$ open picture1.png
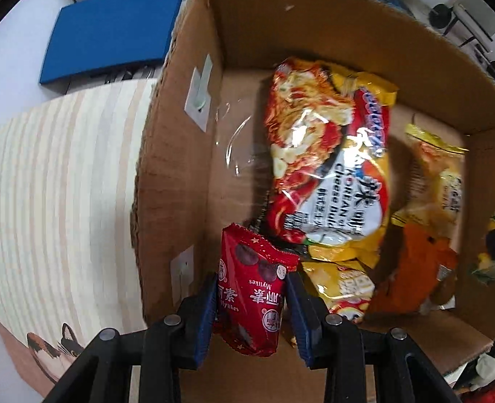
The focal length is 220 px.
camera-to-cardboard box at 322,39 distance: 123 millimetres
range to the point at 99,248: 189 millimetres
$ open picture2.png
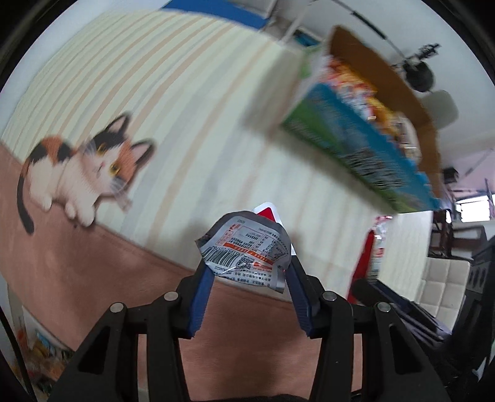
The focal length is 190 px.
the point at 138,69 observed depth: 194 millimetres
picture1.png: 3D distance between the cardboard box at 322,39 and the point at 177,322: 189 millimetres
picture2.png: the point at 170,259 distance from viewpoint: 191 millimetres
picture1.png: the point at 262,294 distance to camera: 93 millimetres
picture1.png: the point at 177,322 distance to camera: 71 millimetres
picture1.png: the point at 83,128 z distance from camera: 188 millimetres
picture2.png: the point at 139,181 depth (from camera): 189 millimetres
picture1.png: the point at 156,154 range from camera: 87 millimetres
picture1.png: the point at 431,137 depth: 144 millimetres
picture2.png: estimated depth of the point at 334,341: 47 millimetres
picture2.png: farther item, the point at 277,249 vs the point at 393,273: the point at 393,273
